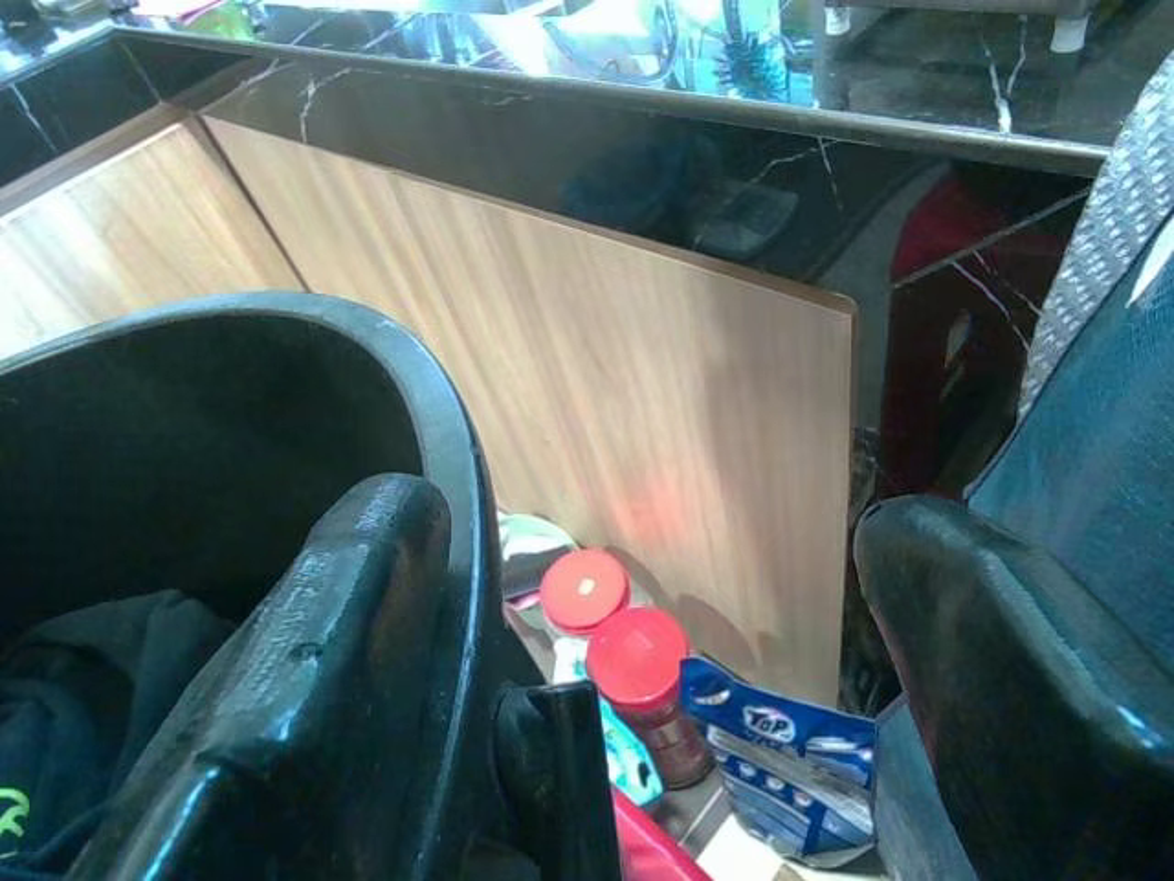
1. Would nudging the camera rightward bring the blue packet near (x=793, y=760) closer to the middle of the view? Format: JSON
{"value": "yes"}
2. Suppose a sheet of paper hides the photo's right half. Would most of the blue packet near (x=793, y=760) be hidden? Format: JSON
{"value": "yes"}
